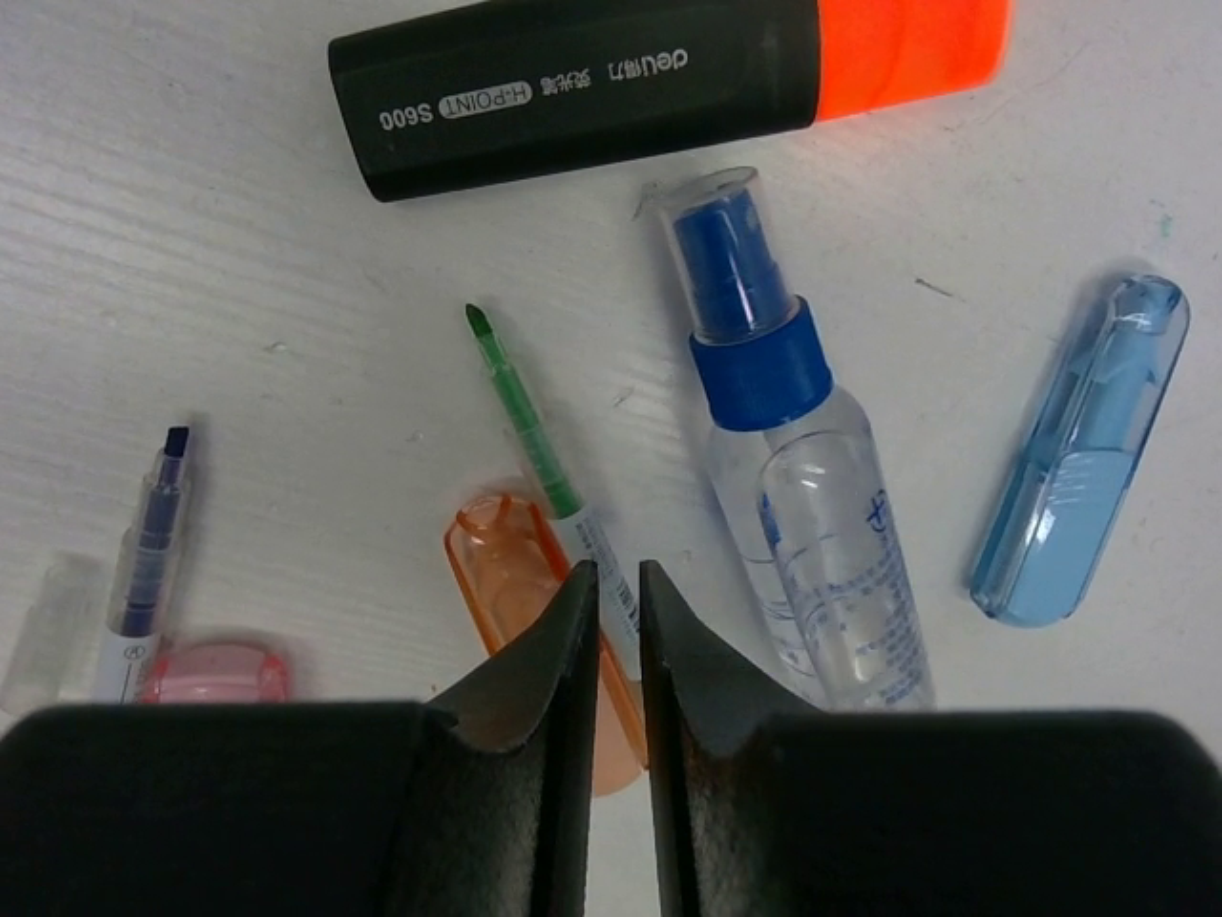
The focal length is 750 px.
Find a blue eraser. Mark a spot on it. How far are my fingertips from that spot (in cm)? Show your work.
Where the fingertips would meet: at (619, 560), depth ~ 14.9 cm
Blue eraser: at (1077, 449), depth ~ 16.3 cm
Forward = object depth - fingertip depth = 16.3 - 14.9 = 1.4 cm
Right of the fingertips ~ 10.1 cm
Down from the fingertips ~ -2.2 cm
Total distance = sqrt(forward**2 + right**2 + down**2) = sqrt(1.4**2 + 10.1**2 + (-2.2)**2) = 10.4 cm
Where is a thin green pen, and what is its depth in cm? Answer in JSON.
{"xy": [527, 430], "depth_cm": 14.6}
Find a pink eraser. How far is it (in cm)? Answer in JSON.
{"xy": [210, 673], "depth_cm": 15.3}
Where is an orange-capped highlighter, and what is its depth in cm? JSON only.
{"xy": [650, 86], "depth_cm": 11.3}
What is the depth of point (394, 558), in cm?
15.8
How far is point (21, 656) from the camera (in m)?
0.152
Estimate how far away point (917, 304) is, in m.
0.154
